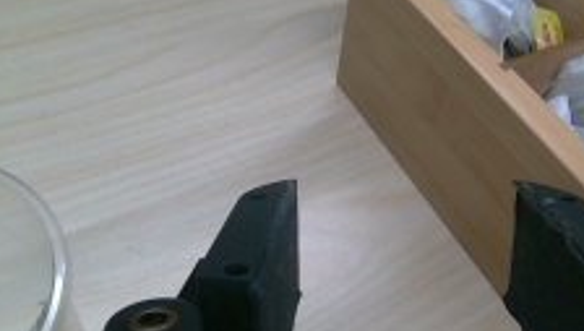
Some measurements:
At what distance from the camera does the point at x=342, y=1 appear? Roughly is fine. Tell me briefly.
Along the camera's viewing axis, the point at x=342, y=1 is 0.32 meters out.

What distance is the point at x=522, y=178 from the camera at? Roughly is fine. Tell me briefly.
The range from the camera to the point at x=522, y=178 is 0.18 meters.

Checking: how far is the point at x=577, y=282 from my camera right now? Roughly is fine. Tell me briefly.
Looking through the camera, the point at x=577, y=282 is about 0.07 meters away.

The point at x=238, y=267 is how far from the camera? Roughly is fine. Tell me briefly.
The point at x=238, y=267 sits 0.08 meters from the camera.

